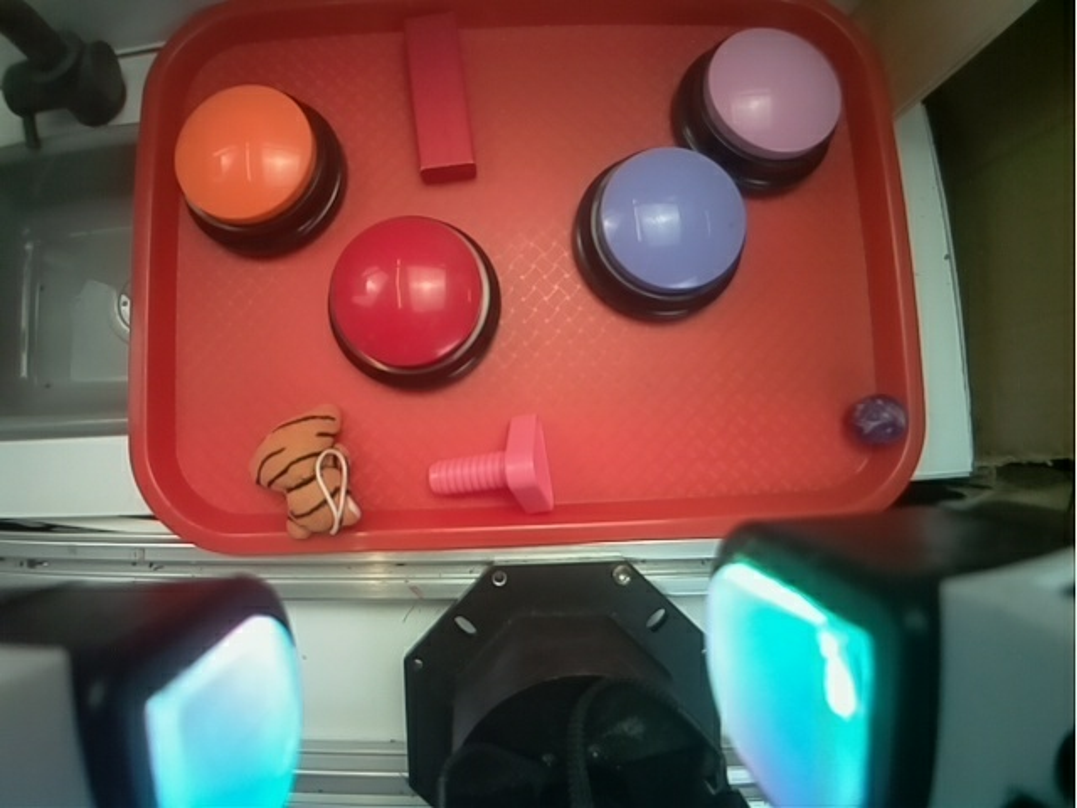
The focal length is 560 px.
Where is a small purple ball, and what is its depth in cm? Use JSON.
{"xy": [877, 418], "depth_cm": 28.4}
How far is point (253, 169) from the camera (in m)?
0.270
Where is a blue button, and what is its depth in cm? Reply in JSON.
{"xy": [668, 221], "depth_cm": 26.5}
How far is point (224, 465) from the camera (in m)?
0.294
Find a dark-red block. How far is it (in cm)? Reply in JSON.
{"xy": [440, 95], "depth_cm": 29.4}
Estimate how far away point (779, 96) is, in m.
0.269
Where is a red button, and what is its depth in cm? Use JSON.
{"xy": [408, 297], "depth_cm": 26.5}
